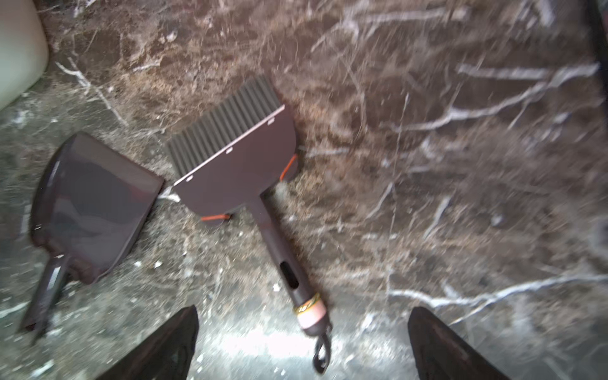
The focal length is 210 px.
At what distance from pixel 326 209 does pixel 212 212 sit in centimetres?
12.9

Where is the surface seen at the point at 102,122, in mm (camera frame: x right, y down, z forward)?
(-273, -97, 293)

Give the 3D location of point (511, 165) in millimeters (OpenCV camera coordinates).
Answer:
(199, -28, 202)

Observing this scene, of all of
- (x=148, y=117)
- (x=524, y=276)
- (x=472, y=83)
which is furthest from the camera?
(x=148, y=117)

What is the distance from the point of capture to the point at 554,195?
0.635 feet

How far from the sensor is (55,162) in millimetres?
296

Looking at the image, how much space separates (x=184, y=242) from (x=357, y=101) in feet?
0.82

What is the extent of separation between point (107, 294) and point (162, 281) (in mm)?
79

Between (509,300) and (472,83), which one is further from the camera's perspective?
(472,83)

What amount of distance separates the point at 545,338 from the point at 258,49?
39.6 centimetres

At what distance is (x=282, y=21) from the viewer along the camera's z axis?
0.26 metres

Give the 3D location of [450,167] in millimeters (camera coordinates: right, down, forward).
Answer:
(147, -28, 211)

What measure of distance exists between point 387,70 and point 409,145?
0.08m

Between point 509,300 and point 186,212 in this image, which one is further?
point 186,212

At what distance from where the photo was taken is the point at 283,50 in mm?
255

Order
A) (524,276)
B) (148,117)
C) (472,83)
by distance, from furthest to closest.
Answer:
1. (148,117)
2. (472,83)
3. (524,276)

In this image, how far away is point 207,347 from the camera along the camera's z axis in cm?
23.7

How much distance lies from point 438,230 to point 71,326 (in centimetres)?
44.9

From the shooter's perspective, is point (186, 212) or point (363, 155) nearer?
point (363, 155)

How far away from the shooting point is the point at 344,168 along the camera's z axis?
0.23m

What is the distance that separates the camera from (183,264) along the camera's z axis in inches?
9.89

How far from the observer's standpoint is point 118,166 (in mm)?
281

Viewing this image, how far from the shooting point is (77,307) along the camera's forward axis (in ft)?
0.89
